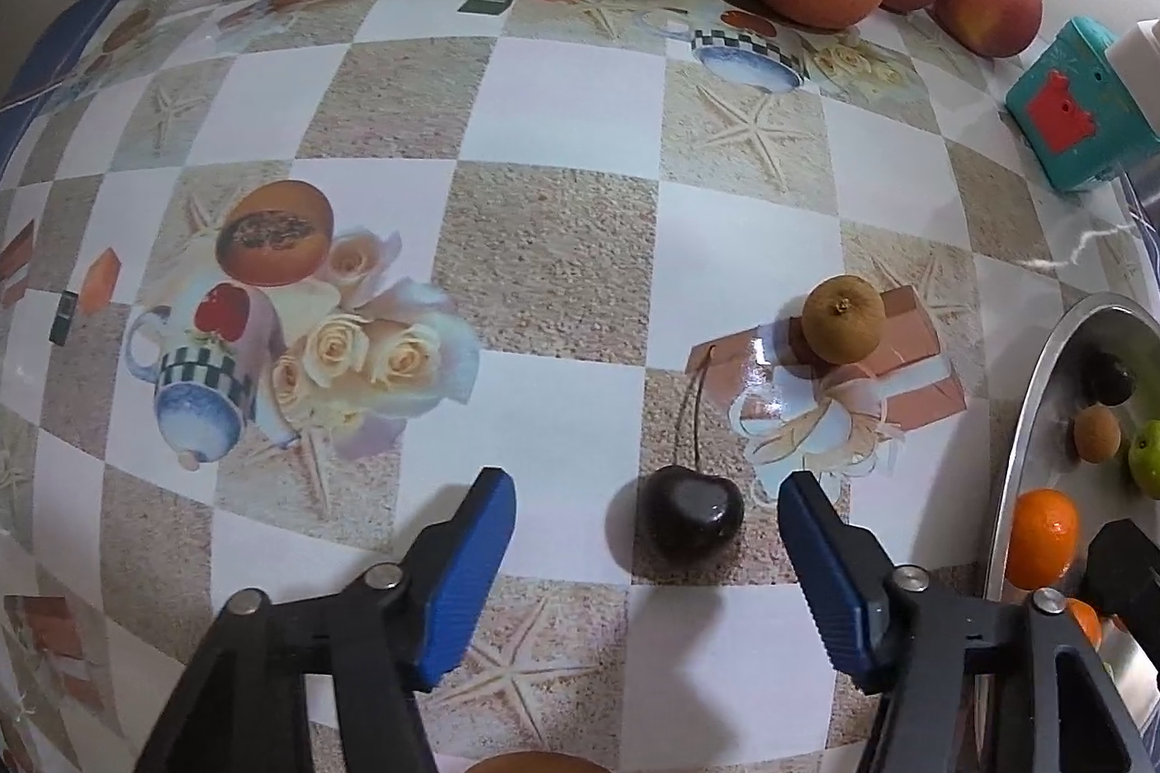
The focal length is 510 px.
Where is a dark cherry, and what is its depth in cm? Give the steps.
Position in the image: (689, 513)
Endpoints: (638, 504), (737, 533)
Size in the image = sqrt((737 - 638)^2 + (533 - 504)^2) = 103 px
Real size ≈ 2.5 cm
Distance = focal length * real size / size in the image = 510 * 2.5 / 103 = 12.4 cm
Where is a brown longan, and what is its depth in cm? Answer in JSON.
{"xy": [845, 319], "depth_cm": 13.2}
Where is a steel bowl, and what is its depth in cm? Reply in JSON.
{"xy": [1039, 389], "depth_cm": 12.7}
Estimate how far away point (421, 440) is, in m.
0.128
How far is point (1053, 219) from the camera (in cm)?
19.8
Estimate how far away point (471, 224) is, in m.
0.145
